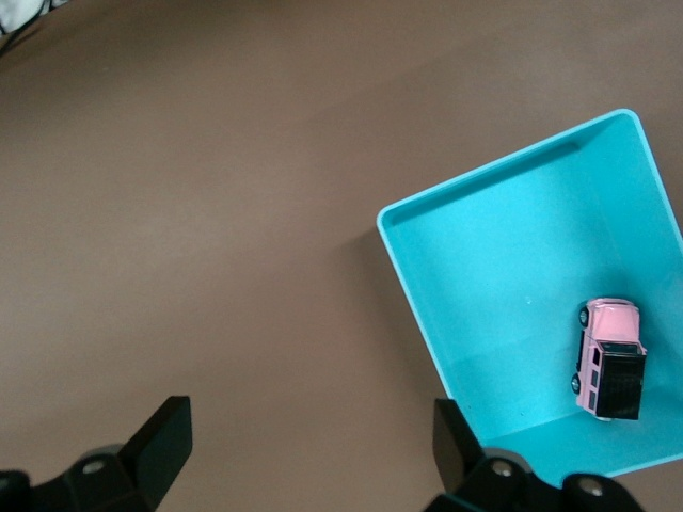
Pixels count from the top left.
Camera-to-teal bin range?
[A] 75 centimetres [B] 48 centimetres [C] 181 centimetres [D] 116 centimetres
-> [B]
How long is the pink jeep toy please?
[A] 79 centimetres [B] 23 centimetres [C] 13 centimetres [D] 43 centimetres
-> [C]
